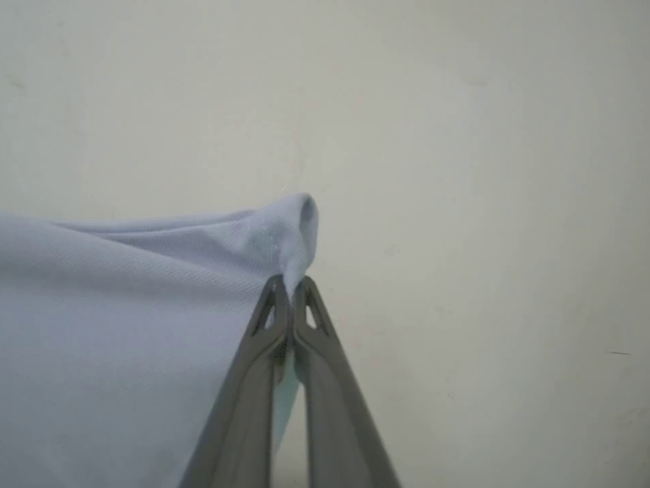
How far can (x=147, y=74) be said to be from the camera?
1.086ft

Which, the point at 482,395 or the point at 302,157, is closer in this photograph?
the point at 302,157

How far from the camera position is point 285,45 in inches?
13.09

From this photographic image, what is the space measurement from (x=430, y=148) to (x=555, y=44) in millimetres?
154

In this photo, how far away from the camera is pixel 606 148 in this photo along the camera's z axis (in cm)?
37.7

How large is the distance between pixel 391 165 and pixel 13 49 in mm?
430

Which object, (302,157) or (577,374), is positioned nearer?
(302,157)

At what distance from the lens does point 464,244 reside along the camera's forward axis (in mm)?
415

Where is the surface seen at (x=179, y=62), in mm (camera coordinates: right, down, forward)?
(-150, -188, 330)

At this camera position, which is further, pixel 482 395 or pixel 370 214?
pixel 482 395

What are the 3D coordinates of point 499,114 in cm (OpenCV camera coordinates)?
(18.4, -13.8, 36.8)

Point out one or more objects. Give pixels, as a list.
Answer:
- garment (63, 326)

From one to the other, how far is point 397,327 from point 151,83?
0.407 m

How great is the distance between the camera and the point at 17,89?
32.6cm

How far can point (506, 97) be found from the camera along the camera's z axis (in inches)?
14.28

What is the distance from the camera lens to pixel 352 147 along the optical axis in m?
0.366

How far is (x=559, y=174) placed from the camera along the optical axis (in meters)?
0.391

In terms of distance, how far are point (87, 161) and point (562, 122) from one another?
52.4cm
